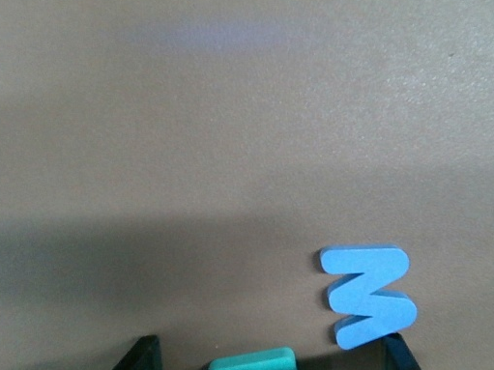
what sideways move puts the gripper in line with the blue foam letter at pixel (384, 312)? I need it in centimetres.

Probably 4.3 centimetres to the right.

